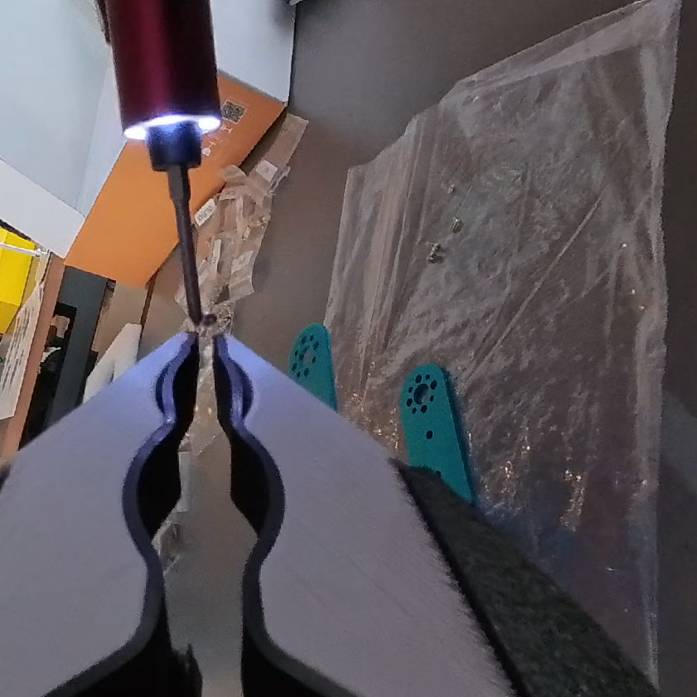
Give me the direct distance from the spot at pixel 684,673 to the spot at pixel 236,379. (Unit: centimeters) ~13.1 cm
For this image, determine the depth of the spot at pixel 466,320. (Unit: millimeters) ~268 mm
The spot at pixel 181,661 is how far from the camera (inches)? ~14.0 in
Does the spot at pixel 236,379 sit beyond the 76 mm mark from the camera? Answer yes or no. yes
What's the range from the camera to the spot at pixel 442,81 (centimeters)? ~33.3 cm
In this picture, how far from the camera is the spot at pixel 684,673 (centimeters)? ~17.0 cm
